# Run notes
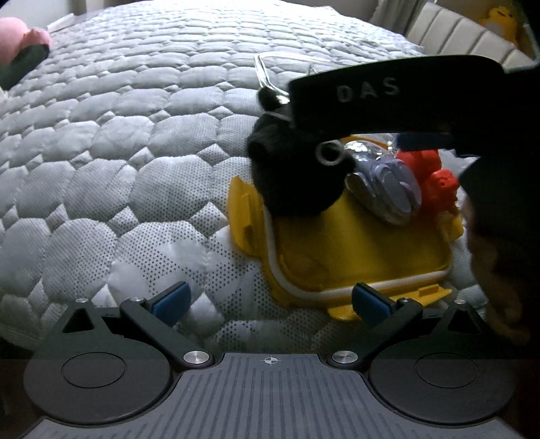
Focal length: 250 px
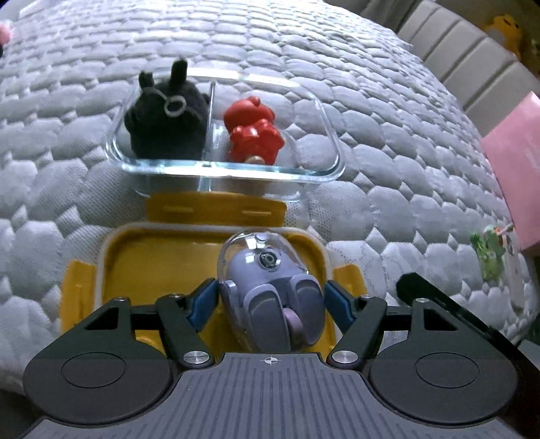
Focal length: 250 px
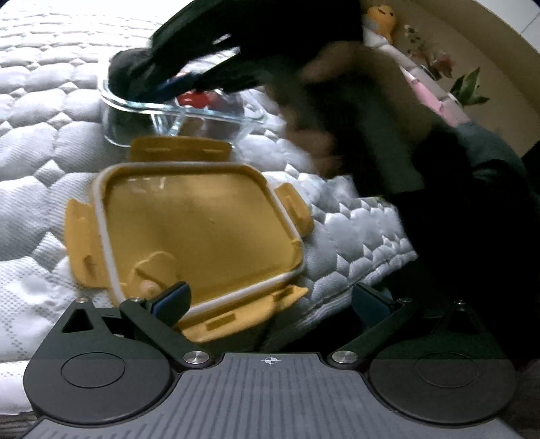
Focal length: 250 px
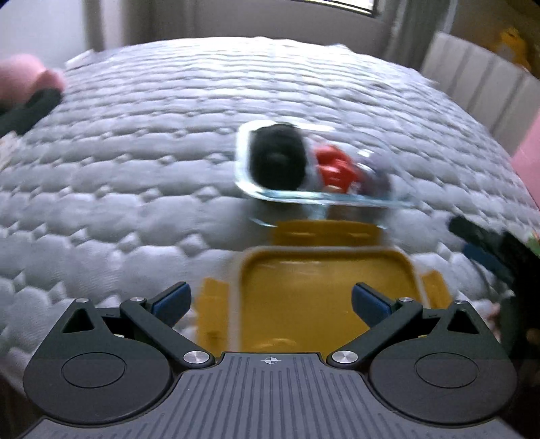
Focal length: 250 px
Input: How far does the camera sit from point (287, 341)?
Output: 17.5 cm
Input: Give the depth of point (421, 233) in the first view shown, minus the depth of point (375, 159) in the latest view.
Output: -4.7 cm
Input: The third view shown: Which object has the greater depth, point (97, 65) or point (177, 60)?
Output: Point (97, 65)
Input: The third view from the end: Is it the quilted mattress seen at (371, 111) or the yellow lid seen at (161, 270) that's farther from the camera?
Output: The quilted mattress
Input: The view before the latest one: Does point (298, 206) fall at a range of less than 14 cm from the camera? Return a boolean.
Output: False
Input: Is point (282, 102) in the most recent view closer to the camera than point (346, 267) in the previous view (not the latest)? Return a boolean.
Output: False
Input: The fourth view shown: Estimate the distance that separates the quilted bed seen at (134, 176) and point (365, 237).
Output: 28.0 cm
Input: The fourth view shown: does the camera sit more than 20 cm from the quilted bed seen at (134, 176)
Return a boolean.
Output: True
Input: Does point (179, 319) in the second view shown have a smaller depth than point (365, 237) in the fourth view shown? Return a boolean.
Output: True
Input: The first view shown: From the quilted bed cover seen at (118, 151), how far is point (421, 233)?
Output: 29.5 cm
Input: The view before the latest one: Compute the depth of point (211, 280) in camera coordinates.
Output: 18.0 cm
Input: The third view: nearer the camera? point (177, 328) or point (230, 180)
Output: Point (177, 328)
